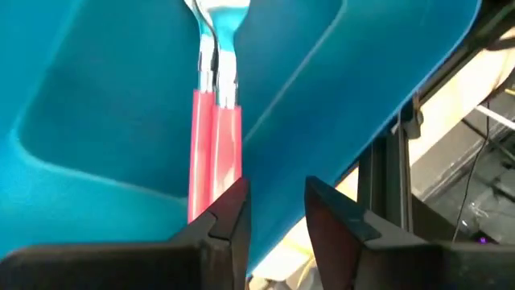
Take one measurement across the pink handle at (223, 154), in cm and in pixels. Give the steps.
Actual size ~ 1.4 cm
Edge pixels: (211, 154), (241, 154)
Apparent size = 241 - 211 = 30 px
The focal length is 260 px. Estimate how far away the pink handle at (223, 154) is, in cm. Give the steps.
Distance from the camera = focal length * actual size / apparent size = 260 * 1.4 / 30 = 12.1 cm
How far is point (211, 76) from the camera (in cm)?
12.2
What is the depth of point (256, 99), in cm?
16.3
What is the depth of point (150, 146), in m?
0.154
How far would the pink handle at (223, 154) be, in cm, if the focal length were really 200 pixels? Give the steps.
Distance from the camera = focal length * actual size / apparent size = 200 * 1.4 / 30 = 9.3 cm
